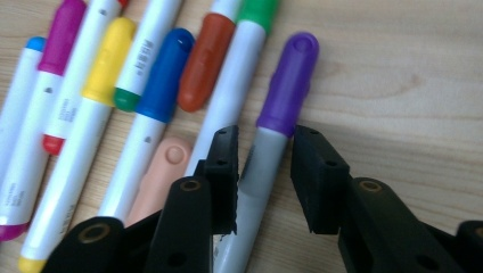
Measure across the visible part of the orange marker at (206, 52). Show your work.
True span ≈ 1.4 cm
Edge pixels: (194, 48), (222, 59)
Apparent span = sqrt((222 - 194)^2 + (59 - 48)^2) = 30 px
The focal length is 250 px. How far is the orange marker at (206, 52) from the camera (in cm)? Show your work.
Depth = focal length * true span / apparent span = 250 * 1.4 / 30 = 11.7 cm
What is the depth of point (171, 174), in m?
0.11
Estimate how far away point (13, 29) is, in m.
0.16
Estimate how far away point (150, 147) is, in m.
0.12
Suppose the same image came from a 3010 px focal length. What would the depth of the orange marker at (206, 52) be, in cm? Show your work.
Depth = focal length * true span / apparent span = 3010 * 1.4 / 30 = 140.5 cm
